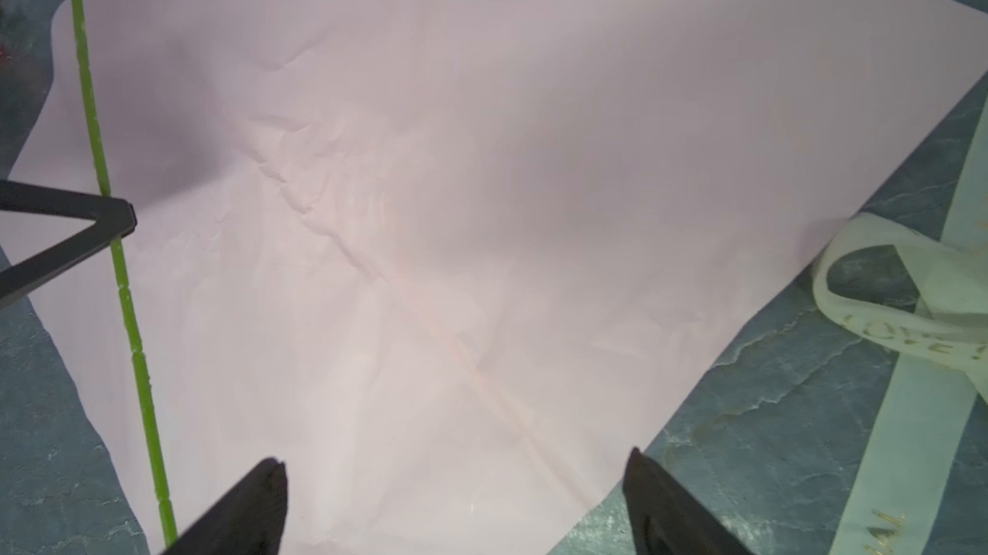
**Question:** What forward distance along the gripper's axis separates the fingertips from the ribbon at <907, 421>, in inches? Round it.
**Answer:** around 2 in

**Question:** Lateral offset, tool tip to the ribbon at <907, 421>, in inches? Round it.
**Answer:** 7 in right

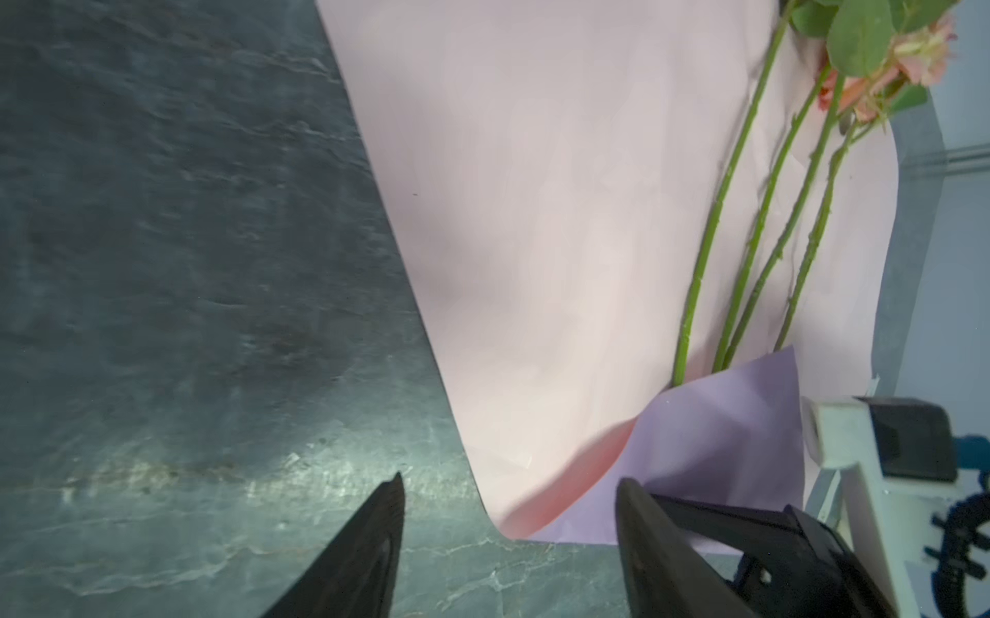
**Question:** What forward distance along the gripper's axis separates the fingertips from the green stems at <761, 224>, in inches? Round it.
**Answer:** around 7 in

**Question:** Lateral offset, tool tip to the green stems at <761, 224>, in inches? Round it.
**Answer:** 8 in right

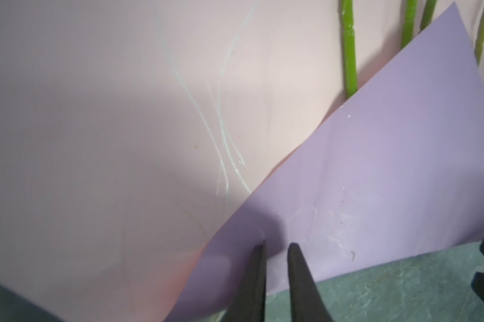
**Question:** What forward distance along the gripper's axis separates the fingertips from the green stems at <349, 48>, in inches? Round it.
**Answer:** around 2 in

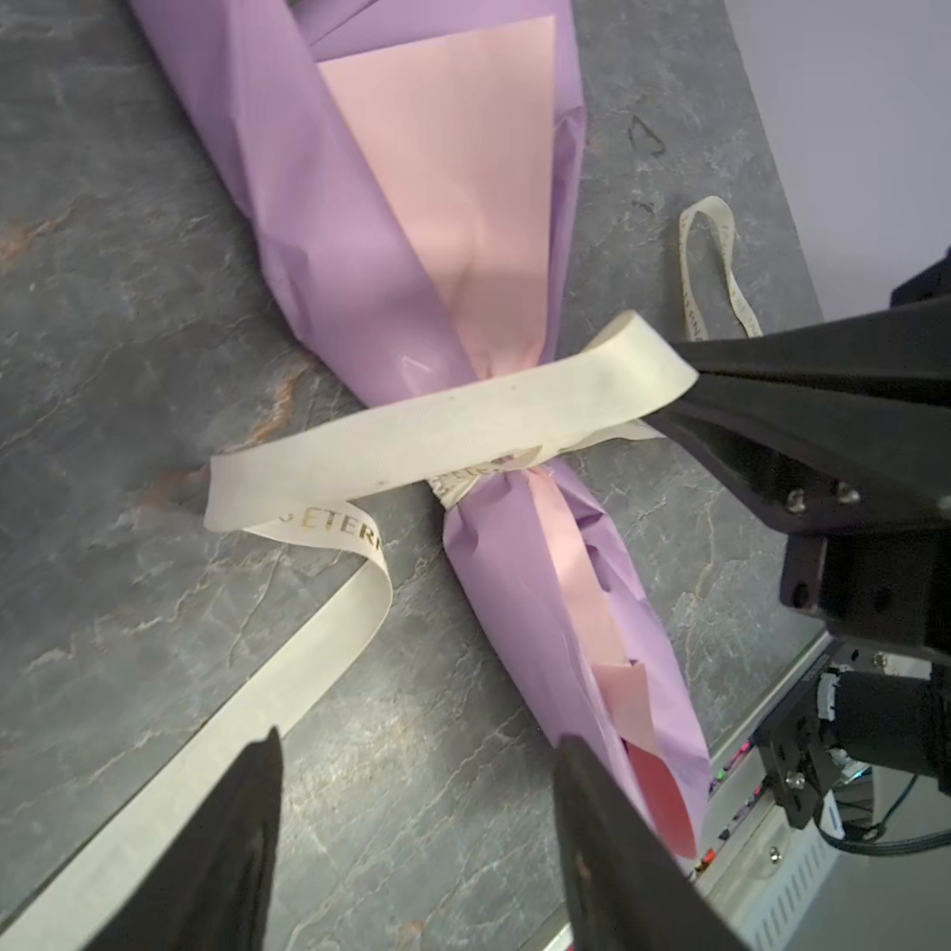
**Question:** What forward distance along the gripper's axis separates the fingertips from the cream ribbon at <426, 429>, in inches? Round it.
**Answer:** around 3 in

